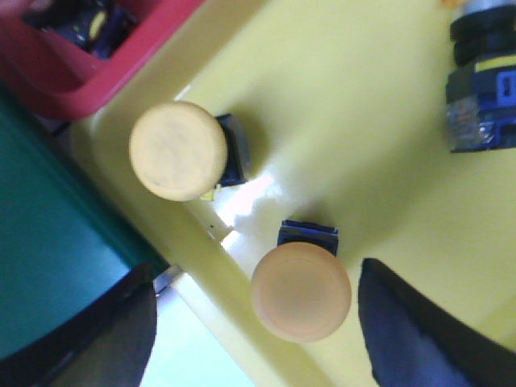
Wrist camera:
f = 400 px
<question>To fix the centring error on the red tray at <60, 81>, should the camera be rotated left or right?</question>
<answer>left</answer>
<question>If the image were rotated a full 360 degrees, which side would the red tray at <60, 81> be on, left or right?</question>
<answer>left</answer>
